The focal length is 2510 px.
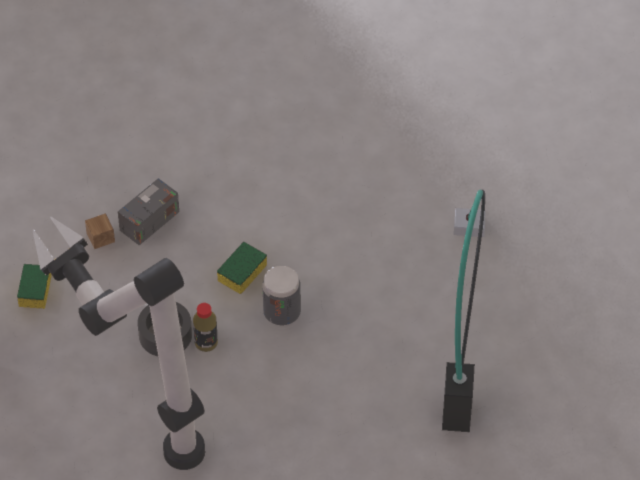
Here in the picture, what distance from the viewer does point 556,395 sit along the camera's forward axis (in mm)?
5051

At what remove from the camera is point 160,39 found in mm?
5623

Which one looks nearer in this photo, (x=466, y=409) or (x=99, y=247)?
(x=466, y=409)

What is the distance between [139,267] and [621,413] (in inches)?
41.20

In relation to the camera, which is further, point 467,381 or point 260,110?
point 260,110

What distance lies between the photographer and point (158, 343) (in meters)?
4.664

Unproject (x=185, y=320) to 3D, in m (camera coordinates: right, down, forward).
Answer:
(-0.274, 0.164, 5.103)

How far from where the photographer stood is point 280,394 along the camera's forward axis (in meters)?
5.053

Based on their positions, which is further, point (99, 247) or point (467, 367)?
point (99, 247)

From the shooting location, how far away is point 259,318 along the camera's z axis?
5.165m

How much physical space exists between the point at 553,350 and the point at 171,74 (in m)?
1.094

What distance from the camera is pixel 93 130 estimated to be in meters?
5.465

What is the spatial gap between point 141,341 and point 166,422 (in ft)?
1.022

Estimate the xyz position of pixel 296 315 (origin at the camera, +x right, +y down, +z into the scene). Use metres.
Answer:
(-0.048, 0.155, 5.144)

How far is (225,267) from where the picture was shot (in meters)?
5.197

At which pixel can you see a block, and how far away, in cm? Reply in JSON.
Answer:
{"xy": [100, 231], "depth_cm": 524.1}

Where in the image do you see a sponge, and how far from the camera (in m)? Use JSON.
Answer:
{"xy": [33, 287], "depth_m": 5.166}

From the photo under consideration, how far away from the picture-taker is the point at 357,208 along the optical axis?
5.336 m

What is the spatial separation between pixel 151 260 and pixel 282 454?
55.3cm
